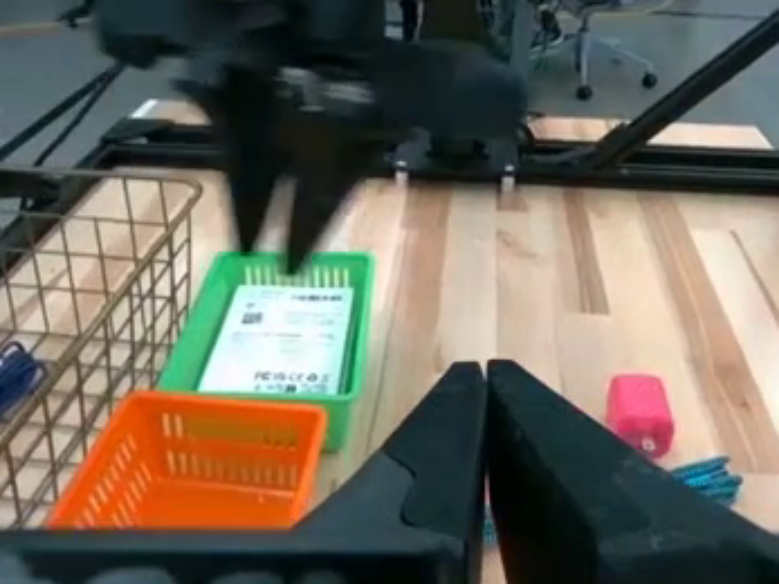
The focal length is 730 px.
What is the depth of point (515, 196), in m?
0.731
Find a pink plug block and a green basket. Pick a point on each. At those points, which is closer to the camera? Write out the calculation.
Pink plug block: pixel (636, 416), depth ≈ 42.6 cm
Green basket: pixel (337, 270), depth ≈ 52.5 cm
Depths: 42.6 < 52.5
Closer: pink plug block
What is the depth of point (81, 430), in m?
0.445
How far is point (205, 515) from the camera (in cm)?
39.4
